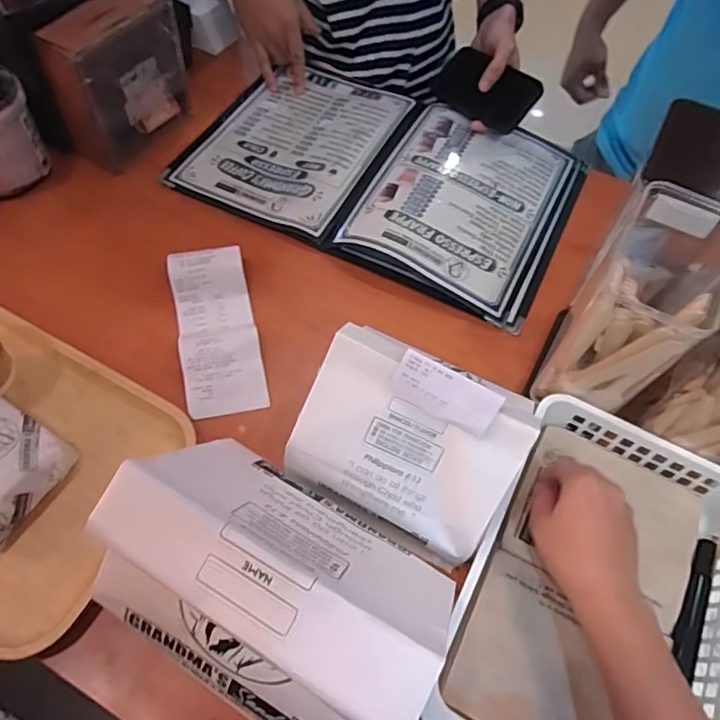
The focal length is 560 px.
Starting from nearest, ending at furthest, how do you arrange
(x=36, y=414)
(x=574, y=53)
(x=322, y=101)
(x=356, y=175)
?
1. (x=36, y=414)
2. (x=356, y=175)
3. (x=322, y=101)
4. (x=574, y=53)

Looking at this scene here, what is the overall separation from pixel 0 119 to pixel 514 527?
663 mm

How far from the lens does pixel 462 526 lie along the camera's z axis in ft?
1.387

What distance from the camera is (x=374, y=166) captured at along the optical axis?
0.703m

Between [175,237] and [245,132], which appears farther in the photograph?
[245,132]

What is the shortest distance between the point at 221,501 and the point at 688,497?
16.28 inches

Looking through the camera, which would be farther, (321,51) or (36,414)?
(321,51)

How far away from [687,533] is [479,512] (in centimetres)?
21.0

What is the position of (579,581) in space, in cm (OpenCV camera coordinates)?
(14.9, 15.1, 38.1)

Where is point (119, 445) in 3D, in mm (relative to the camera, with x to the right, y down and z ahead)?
(-220, 78, 495)

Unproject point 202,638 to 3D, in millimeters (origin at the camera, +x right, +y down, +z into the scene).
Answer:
(-101, 178, 345)

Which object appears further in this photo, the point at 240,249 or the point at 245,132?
the point at 245,132

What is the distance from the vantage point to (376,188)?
0.676 meters

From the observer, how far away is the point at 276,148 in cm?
72.9

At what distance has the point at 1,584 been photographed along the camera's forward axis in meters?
0.425

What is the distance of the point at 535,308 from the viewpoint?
2.078 ft

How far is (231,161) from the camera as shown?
0.710m

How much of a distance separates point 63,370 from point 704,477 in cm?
59.5

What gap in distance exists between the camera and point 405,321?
23.58 inches

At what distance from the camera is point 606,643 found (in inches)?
14.03

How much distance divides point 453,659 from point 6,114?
69.0 cm

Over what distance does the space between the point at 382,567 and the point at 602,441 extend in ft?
0.882

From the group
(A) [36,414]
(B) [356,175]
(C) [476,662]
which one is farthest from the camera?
(B) [356,175]
